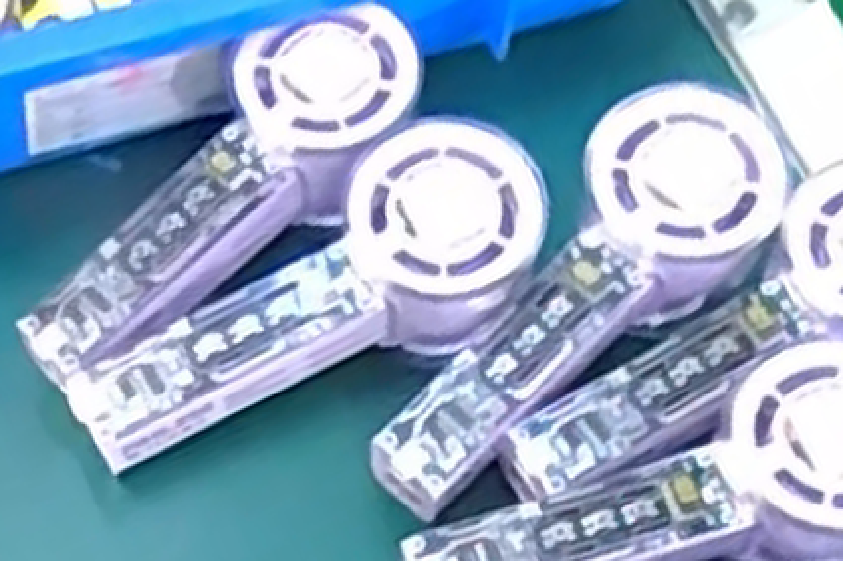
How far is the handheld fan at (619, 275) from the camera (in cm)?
46.6
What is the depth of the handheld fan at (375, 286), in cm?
46.9
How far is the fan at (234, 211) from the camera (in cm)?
48.3
